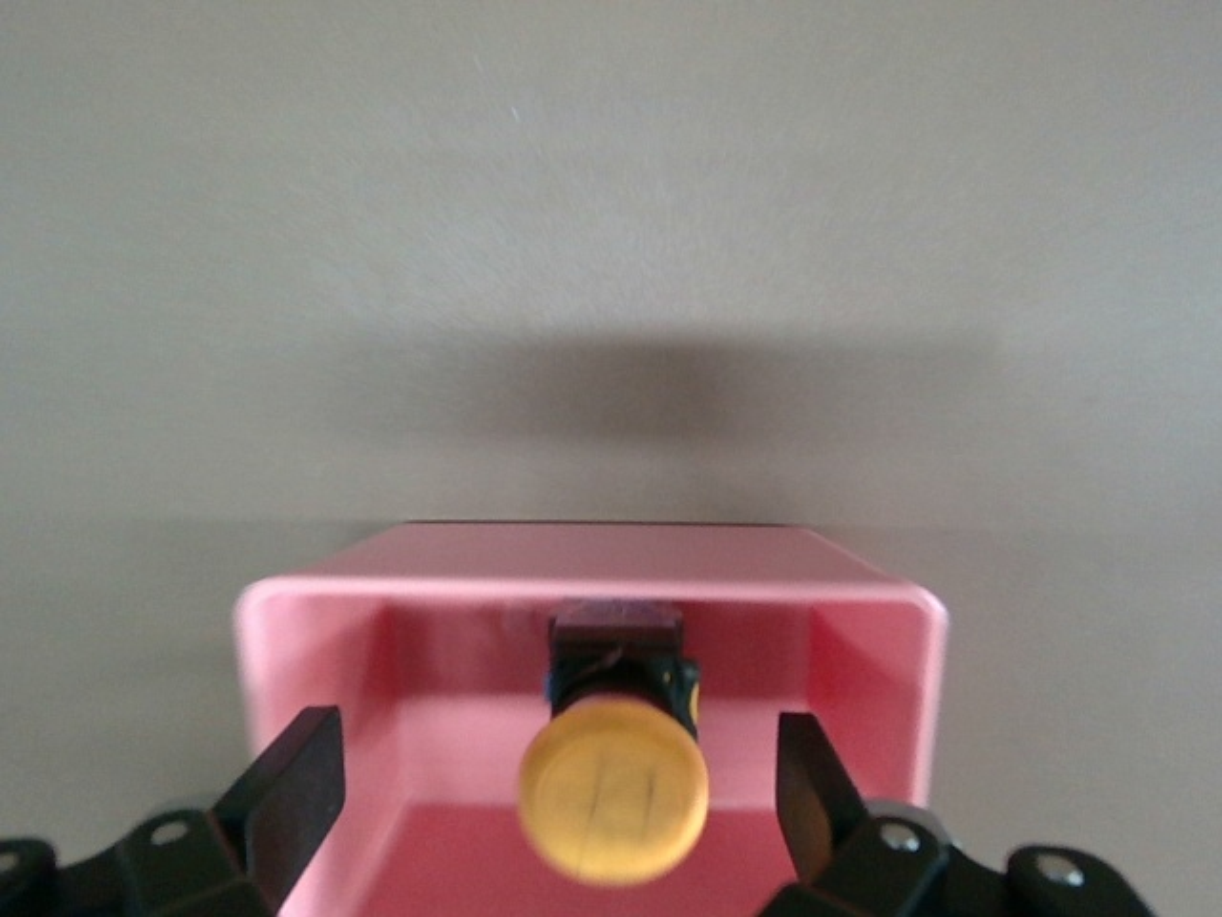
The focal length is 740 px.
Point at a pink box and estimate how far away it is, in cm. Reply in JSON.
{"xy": [413, 629], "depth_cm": 22.4}
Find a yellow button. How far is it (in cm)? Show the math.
Location: (613, 782)
Endpoints: (520, 792), (707, 792)
Apparent size = 707 - 520 = 187 px
Physical size ≈ 3.6 cm
Distance from the camera = focal length * physical size / apparent size = 740 * 3.6 / 187 = 14.2 cm
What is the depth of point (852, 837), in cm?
10.6
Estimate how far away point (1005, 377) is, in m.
0.21
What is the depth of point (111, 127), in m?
0.20
